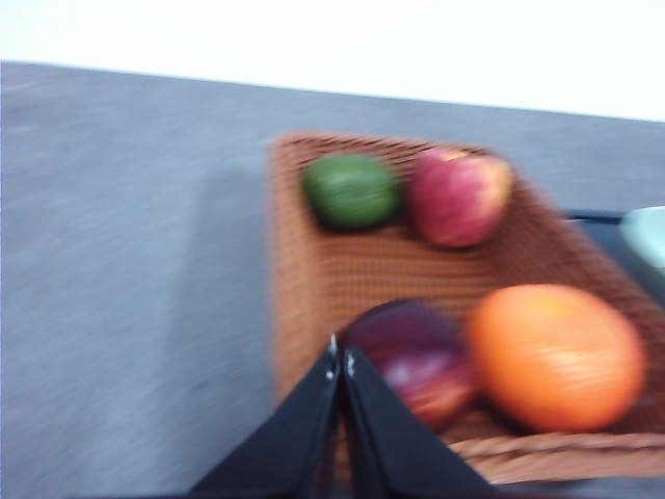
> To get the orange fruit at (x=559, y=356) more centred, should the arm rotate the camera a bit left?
No
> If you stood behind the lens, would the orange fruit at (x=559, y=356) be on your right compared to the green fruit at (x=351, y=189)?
Yes
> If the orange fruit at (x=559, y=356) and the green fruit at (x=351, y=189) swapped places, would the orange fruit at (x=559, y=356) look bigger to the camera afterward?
No
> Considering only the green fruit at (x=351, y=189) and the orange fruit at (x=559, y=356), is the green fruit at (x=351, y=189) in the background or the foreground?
The background
